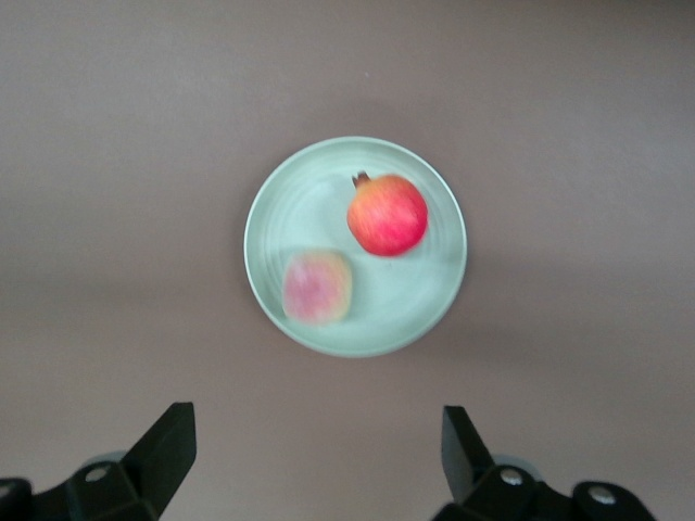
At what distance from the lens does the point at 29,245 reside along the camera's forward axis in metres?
0.448

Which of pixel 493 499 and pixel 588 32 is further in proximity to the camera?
pixel 588 32

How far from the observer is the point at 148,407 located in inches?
19.19

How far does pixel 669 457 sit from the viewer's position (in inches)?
19.95

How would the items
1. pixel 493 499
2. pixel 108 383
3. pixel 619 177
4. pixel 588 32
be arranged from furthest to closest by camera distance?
pixel 108 383 → pixel 619 177 → pixel 588 32 → pixel 493 499

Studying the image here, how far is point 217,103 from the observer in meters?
0.421

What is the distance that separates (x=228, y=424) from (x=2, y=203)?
1.122 feet

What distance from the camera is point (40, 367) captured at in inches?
18.74

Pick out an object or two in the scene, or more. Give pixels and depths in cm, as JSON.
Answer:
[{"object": "mint plate", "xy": [436, 295], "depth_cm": 44.7}]

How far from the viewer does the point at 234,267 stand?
456 mm

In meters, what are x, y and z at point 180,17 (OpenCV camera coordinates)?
(-0.165, -0.238, 0.405)

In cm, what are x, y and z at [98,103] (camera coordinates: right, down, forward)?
(-25.4, -16.0, 42.0)

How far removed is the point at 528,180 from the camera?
1.442 feet

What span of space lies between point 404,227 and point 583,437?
0.358m

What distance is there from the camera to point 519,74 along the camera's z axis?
1.371 feet

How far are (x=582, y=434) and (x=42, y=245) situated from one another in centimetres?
65.2

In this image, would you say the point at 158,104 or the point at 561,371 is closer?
the point at 158,104

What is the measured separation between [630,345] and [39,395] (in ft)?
2.244
